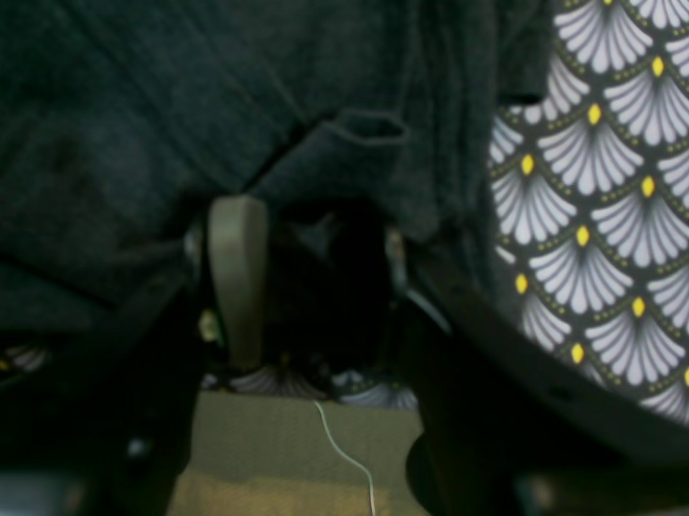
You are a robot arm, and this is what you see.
what depth is the spot at (204, 52) at
(in centimeters) A rough figure will do. Say it as you would aloud. -> Nine centimetres.
How far away from the viewer does the spot at (345, 386) sit (centimeters)? A rough figure will do. Say it as you would aloud. -> Thirteen centimetres.
camera to the spot at (67, 107) distance pls
(in centimeters) A rough figure will do. Say it as you would aloud. -> Nine centimetres.
i need the depth for the spot at (75, 64)
(in centimeters) A rough figure will do. Say it as you would aloud. -> Nine centimetres.
If I'm looking through this camera, how far away is the spot at (409, 268) (centimeters)? A rough figure will do. Say it as you would aloud. -> Nine centimetres.
Identify whichever of the spot at (293, 416) and the spot at (102, 106) lies farther from the camera. -> The spot at (293, 416).
distance from the spot at (102, 106) to the spot at (345, 386) (centimeters)? A rough figure will do. Say it as you would aloud. -> Eleven centimetres.
Now find how far the spot at (293, 416) is from the spot at (409, 268). (in centimeters) A rough figure will do. Say it as you would aloud. -> Eighty-six centimetres.
